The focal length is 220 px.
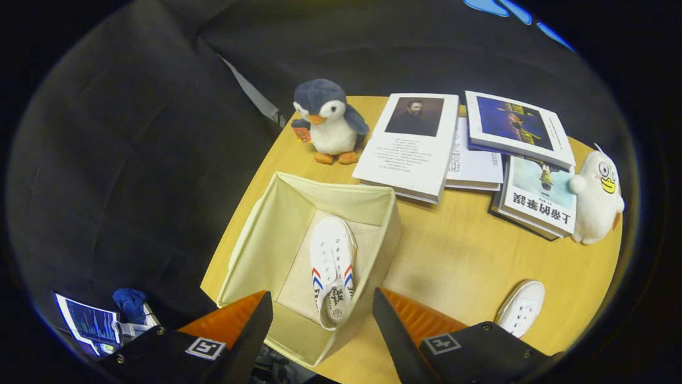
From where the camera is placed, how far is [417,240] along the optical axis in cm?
36.9

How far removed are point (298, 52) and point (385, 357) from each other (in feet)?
3.006

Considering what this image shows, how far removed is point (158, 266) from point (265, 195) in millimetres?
844

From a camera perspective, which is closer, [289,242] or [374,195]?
[374,195]

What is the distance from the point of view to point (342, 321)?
19.1 cm

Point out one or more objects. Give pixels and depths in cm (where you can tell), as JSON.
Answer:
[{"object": "white duck plush toy", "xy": [597, 195]}, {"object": "wooden table", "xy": [453, 258], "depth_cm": 32.8}, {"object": "penguin plush toy", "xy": [327, 119], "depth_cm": 39.1}]

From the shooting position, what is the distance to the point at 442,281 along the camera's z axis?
0.315m

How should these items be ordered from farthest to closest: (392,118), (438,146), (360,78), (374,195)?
1. (360,78)
2. (392,118)
3. (438,146)
4. (374,195)

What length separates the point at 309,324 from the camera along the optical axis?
31.7 cm

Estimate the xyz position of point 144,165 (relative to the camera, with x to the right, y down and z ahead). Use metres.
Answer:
(-0.725, -0.136, 0.556)

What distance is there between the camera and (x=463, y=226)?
13.73 inches

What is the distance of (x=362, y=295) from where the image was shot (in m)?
0.217

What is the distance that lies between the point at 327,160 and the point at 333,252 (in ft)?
0.886

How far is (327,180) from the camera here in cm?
51.9

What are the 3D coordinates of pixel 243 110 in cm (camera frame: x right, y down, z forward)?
(-43.0, -43.6, 85.7)

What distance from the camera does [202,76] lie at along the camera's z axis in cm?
62.4

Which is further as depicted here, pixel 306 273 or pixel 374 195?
pixel 306 273

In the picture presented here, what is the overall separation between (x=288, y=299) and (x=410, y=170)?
370 mm
